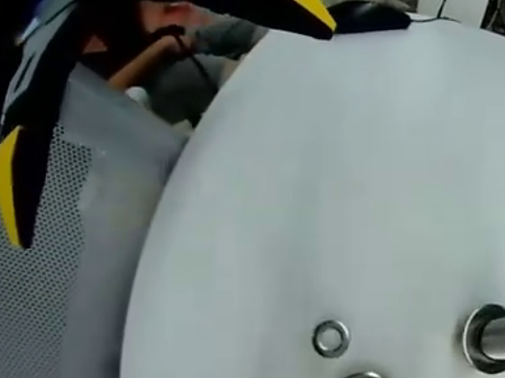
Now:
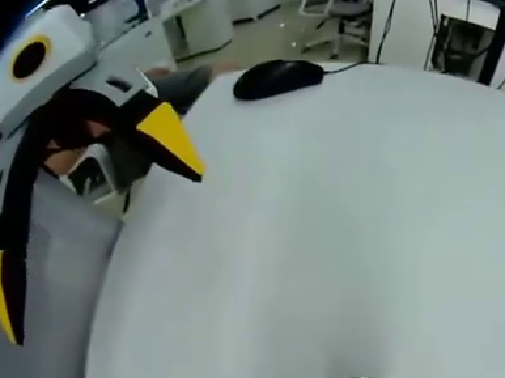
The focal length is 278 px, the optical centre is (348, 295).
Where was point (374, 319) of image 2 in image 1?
[497, 250]
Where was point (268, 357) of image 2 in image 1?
[389, 279]
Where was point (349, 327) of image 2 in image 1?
[475, 254]
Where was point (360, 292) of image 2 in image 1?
[482, 221]
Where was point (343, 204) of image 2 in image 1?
[456, 136]
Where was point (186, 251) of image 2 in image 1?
[279, 161]
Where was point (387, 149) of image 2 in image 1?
[487, 97]
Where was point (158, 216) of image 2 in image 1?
[238, 128]
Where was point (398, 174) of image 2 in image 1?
[501, 120]
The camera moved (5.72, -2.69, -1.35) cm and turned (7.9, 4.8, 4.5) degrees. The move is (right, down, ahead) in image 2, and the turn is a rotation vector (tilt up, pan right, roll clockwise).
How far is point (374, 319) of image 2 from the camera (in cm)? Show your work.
Same point in image 1: (497, 250)
Lens distortion: too large to triangulate
Estimated depth ~ 16.8 cm
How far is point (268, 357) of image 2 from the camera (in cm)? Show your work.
Same point in image 1: (389, 279)
Lens distortion: small
Corrected for the turn = (389, 279) rotated by (-7.9, -4.8, -4.5) degrees = (366, 315)
Shift in x = 366 - 268 = 98 px
Pixels from centre = 366 - 348 = 18 px
Depth = (focal length * move right - pixels from centre * move ahead) / shift = (278 * 5.72 - 18 * (-1.35)) / 98 = (1590.16 - (-24.3)) / 98 = 1614.46 / 98 = 16.5 cm
